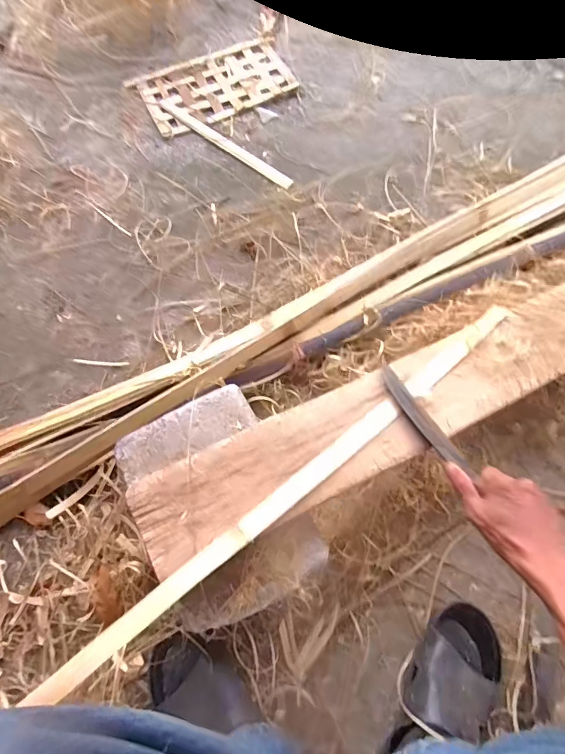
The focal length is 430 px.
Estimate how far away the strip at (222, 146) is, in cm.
96.4
